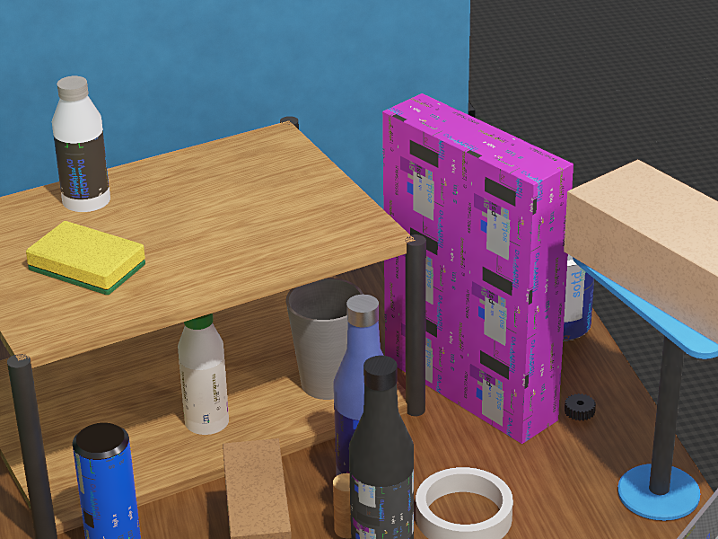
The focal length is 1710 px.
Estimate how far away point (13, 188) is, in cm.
231.2
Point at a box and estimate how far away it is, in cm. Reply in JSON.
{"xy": [256, 490], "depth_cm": 159.1}
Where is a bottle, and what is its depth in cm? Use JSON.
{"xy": [203, 376], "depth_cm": 175.1}
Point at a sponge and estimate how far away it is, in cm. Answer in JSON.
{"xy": [85, 257], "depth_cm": 166.2}
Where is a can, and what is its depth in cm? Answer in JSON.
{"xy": [106, 482], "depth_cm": 159.5}
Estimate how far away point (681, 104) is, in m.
3.70
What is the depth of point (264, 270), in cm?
168.0
